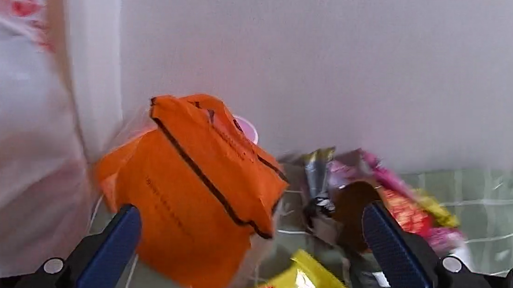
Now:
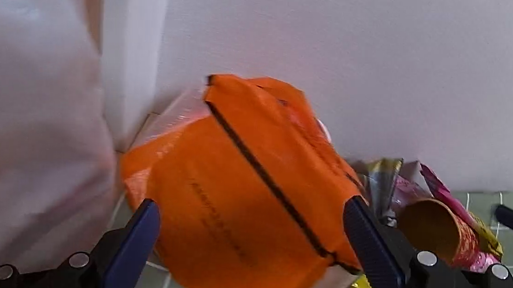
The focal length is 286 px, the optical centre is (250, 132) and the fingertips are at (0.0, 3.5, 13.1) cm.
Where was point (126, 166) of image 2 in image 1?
[100, 173]
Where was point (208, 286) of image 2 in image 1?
[163, 258]
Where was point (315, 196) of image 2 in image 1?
[233, 180]
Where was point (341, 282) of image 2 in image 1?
[263, 249]
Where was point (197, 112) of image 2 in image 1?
[147, 126]
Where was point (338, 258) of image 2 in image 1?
[256, 227]
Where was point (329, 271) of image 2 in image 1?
[251, 239]
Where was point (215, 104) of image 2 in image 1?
[159, 119]
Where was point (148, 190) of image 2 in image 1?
[117, 189]
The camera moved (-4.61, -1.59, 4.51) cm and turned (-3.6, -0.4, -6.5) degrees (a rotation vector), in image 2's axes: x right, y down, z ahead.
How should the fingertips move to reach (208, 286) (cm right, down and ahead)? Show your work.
In image 1: (163, 258)
Lens distortion: noticeable, but triangulation still works here
With the camera's turn undone = (163, 258) rotated by (3.6, 0.4, 6.5) degrees = (155, 227)
Disparity in y = 227 - 286 = -59 px
Pixels from centre = 227 - 132 = 95 px
Depth = (focal length · move down - pixels from centre · move ahead) / disparity = (286 · (-1.59) - 95 · 4.51) / (-59) = (-454.74 - 428.45) / (-59) = -883.19 / (-59) = 15.0 cm
Right of the camera ≈ -2.5 cm
Down from the camera ≈ 9.1 cm
Offset = (right, down, depth) - fingertips = (-2.5, 9.1, 15.0) - (0.0, 3.5, 13.1) = (-2.5, 5.6, 1.9) cm
If I closed now, would that point be between the fingertips? no
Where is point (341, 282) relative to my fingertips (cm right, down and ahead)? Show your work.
In image 1: (263, 249)
Lens distortion: too large to triangulate
Depth by eye ≈ 12.7 cm
Right of the camera ≈ 4.7 cm
Down from the camera ≈ 7.7 cm
Offset = (right, down, depth) - fingertips = (4.7, 7.7, 12.7) - (0.0, 3.5, 13.1) = (4.7, 4.2, -0.4) cm
If I closed now, would that point be between the fingertips? no
